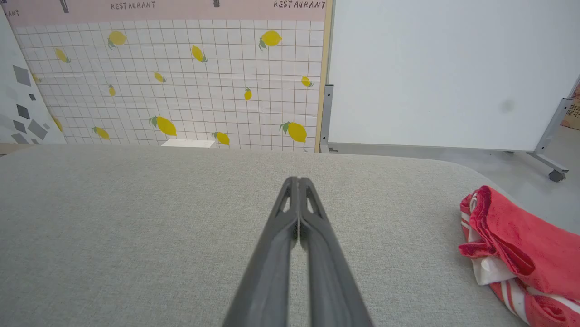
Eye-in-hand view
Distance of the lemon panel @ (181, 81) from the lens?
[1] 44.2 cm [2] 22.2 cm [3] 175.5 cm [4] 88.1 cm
[4] 88.1 cm
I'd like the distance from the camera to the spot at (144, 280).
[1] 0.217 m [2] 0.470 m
[1] 0.217 m
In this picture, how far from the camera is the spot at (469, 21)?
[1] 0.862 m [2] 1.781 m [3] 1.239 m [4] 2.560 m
[1] 0.862 m
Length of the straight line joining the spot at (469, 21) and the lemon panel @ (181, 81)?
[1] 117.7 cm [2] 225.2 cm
[1] 117.7 cm
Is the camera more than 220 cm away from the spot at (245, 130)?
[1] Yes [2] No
[2] No
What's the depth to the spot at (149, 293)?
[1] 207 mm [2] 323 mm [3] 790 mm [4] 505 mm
[1] 207 mm
